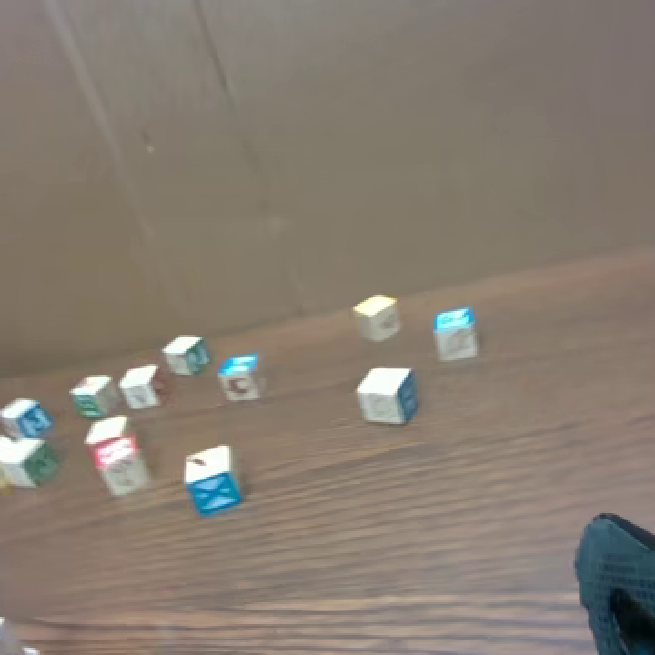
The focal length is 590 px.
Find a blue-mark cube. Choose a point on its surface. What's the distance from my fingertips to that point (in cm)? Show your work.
Where the fingertips would meet: at (295, 542), depth ≈ 9.5 cm
Blue-mark cube: at (211, 466), depth ≈ 40.6 cm
Ahead = object depth − fingertip depth = 40.6 − 9.5 = 31.1 cm
Right of the fingertips ≈ -5.8 cm
Down from the fingertips ≈ 6.2 cm
Distance = √(ahead² + right² + down²) = √(31.1² + (-5.8)² + 6.2²) = 32.2 cm
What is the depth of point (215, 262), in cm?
65.5
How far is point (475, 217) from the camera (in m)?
0.578
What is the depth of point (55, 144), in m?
0.627
